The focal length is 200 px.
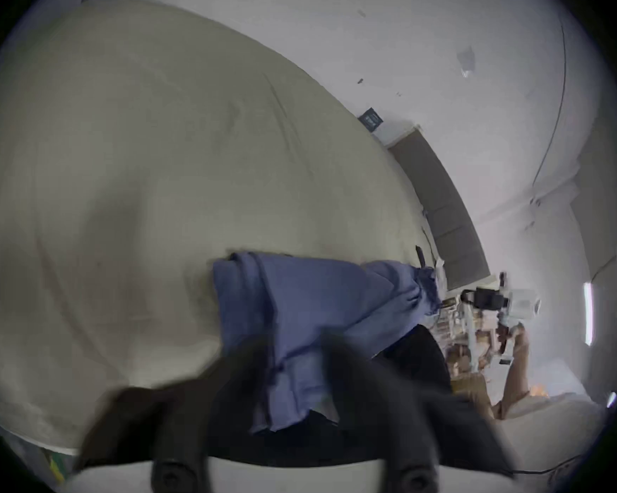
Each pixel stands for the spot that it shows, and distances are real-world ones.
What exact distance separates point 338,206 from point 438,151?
192.6cm

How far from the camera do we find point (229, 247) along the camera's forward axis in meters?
0.16

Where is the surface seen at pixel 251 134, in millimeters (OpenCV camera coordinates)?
(-74, -149, 234)

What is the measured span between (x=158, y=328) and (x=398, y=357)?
0.57 meters

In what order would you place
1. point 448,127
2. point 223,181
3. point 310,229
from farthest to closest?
1. point 448,127
2. point 310,229
3. point 223,181

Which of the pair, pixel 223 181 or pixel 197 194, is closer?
pixel 197 194

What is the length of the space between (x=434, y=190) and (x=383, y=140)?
60.4 cm

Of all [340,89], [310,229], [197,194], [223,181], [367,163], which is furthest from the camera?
[340,89]

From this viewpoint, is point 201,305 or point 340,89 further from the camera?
point 340,89

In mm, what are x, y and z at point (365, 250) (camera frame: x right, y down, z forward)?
(102, 7, 353)

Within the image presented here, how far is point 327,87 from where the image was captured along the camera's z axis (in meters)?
0.92

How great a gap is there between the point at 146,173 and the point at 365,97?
135.5 cm

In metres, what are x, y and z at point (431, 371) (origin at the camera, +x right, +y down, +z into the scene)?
(0.334, 0.333, 0.407)

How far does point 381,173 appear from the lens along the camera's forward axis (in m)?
0.73

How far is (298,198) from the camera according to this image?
10.08 inches

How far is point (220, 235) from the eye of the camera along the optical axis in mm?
156

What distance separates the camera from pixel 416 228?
85.6 cm

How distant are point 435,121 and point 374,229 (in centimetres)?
153.8

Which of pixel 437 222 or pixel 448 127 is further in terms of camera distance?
pixel 448 127

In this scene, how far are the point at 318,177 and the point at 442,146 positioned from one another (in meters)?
1.91

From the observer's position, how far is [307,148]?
336mm

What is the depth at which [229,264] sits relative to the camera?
145mm

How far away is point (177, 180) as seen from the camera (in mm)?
139
